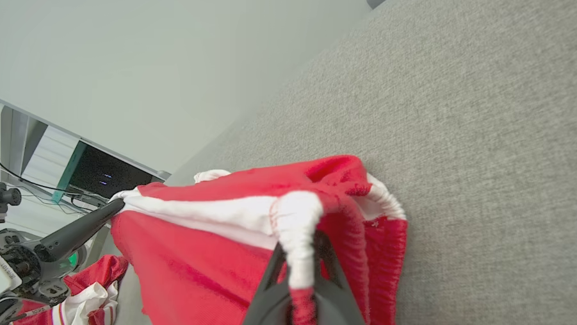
lens-to-pixel x=522, y=65 distance (m):
0.143
depth of pixel x=403, y=225 (m):
0.136
far object pixel x=296, y=149 vs pixel x=542, y=175:
pixel x=296, y=149
pixel x=494, y=212 distance to camera (m):
0.117
less depth (pixel x=575, y=198 vs pixel x=106, y=0):
pixel x=575, y=198
Euclidean distance pixel x=106, y=0 to pixel x=494, y=212 (m):
0.774
distance pixel x=522, y=65 to pixel x=575, y=198 (m):
0.070
